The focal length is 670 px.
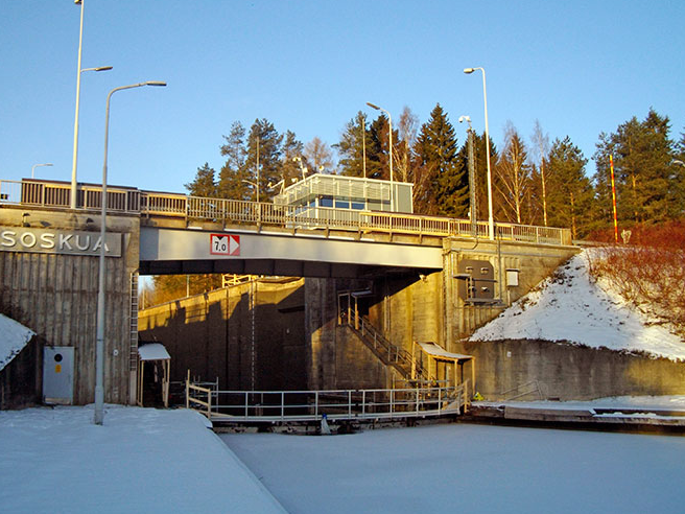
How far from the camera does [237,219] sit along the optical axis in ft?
99.6

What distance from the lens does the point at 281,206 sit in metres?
31.2

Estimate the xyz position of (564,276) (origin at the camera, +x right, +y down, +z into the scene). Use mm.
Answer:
(12644, 1107, 38585)

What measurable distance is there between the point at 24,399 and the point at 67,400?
85.5 inches

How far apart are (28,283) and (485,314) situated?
2332cm

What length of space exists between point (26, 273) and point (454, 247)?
70.7 feet

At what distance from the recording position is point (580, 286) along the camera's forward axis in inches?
1468

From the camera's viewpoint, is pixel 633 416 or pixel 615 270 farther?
pixel 615 270

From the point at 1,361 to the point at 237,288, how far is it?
3373 centimetres

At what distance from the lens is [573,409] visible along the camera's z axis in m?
27.0

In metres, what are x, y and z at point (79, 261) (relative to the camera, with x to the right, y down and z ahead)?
(-10.47, 0.19, 26.11)

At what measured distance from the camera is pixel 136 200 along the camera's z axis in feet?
90.3

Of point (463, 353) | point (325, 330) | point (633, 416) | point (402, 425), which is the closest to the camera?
point (633, 416)

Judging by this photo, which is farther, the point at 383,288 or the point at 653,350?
the point at 383,288

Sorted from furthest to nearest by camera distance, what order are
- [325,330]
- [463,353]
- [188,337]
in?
[188,337]
[325,330]
[463,353]

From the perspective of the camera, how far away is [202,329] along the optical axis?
58379 millimetres

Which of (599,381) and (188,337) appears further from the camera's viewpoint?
(188,337)

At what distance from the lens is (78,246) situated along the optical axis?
1025 inches

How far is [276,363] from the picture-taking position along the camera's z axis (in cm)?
5282

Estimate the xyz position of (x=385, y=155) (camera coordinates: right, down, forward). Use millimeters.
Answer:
(4627, -10920, 71836)

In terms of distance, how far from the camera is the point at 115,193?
2742 centimetres

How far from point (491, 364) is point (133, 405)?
17869 millimetres

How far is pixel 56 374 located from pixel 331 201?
18.4 m
